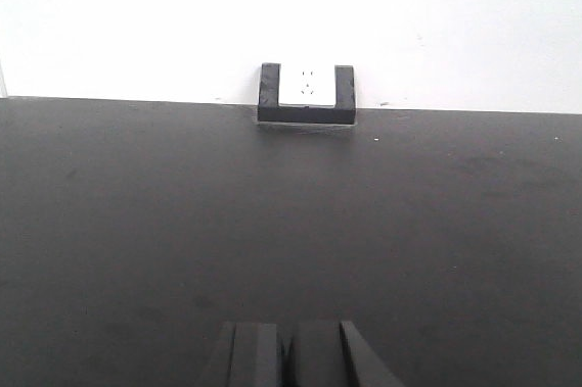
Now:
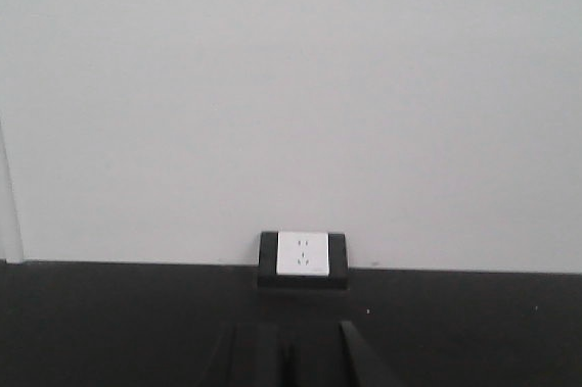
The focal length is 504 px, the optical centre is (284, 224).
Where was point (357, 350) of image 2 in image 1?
on the gripper
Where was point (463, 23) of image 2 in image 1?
out of view
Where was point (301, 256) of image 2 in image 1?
[305, 87]
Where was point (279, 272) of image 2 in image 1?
[281, 103]
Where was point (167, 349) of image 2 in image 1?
[161, 163]
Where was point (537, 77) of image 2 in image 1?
out of view
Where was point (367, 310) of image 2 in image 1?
[375, 140]
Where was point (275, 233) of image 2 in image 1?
[277, 65]
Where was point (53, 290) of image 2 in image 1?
[38, 118]
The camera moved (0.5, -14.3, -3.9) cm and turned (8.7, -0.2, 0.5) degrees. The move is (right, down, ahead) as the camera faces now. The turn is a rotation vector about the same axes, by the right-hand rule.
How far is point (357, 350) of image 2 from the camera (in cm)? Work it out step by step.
Match in image 1: it moves with the camera, so can't triangulate
Depth ≈ 10.3 cm
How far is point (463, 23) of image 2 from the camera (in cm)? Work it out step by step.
Match in image 1: out of view, so can't triangulate
Depth ≈ 76.2 cm
